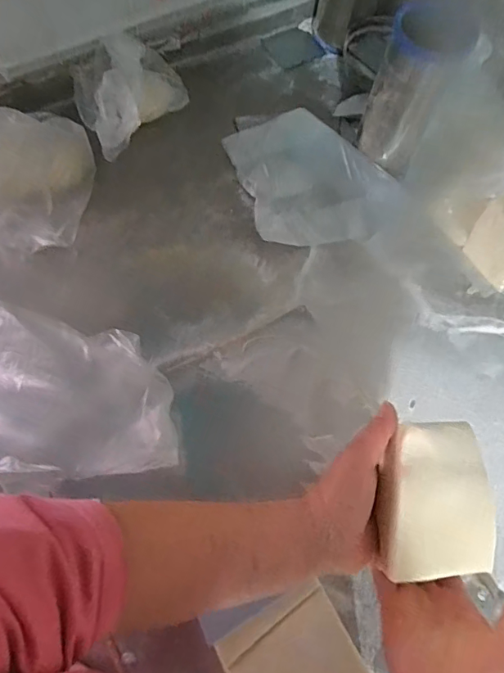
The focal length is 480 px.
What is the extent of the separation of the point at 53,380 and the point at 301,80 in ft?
2.046

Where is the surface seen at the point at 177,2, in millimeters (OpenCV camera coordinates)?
(-107, -485, 691)

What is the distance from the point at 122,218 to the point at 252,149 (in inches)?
8.45

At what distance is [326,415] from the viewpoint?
54.4 cm

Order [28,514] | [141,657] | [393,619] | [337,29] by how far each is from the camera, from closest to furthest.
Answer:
[28,514] < [393,619] < [141,657] < [337,29]

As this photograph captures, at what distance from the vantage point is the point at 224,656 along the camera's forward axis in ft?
1.330

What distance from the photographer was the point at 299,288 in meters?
0.619

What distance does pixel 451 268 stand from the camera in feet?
2.103

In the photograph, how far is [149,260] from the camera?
617mm

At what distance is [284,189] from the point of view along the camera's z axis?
26.81 inches

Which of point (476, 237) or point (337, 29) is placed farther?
point (337, 29)

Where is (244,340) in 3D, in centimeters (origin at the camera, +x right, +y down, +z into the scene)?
(-0.9, 0.4, 57.6)

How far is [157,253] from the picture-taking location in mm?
621

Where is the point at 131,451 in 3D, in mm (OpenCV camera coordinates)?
(-111, 106, 438)

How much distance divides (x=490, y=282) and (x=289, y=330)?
28.8 centimetres

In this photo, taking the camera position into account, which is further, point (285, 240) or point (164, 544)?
point (285, 240)

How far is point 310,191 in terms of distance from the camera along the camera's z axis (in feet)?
2.235

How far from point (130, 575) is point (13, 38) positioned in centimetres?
65.5

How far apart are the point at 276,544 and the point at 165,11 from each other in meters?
0.729

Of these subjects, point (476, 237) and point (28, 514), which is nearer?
point (28, 514)

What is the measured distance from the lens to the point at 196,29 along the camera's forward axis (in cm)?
73.8

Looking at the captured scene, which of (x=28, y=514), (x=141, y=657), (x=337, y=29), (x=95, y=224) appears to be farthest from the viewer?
(x=337, y=29)

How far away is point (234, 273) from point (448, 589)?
0.416m
